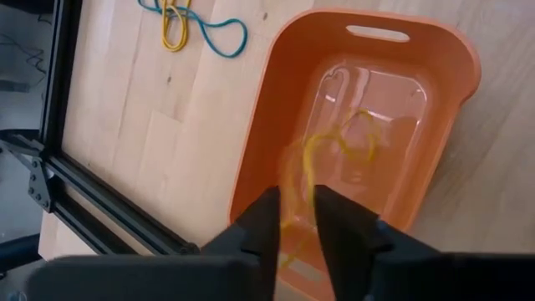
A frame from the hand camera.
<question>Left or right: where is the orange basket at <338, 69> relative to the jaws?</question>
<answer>right</answer>
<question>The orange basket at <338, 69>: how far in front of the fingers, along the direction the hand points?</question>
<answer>10.6 centimeters or so.</answer>
